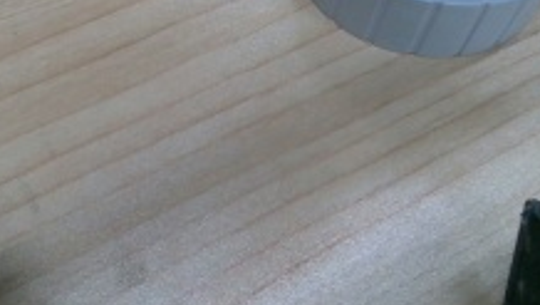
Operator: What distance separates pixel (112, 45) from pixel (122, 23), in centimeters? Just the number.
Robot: 0.7
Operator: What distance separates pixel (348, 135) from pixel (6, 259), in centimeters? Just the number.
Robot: 7.3
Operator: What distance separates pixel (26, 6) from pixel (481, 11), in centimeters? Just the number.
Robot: 10.3
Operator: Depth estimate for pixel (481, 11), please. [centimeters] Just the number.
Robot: 12.2
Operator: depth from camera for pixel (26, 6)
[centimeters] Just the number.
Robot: 12.5
